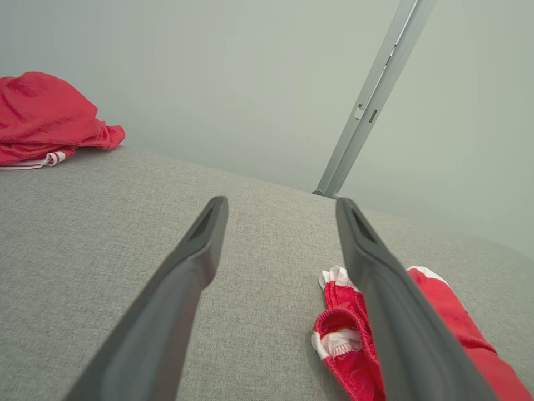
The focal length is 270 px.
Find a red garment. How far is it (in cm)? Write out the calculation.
Location: (19, 121)
Edges: (13, 77), (21, 168)
Size in pixels = √((21 - 13)² + (168 - 77)²) = 91 px
Real size ≈ 10.4 cm
Distance from the camera = focal length · real size / size in pixels = 270 · 10.4 / 91 = 30.9 cm
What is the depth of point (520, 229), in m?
0.910
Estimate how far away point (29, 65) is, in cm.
60.9
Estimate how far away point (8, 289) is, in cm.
18.8
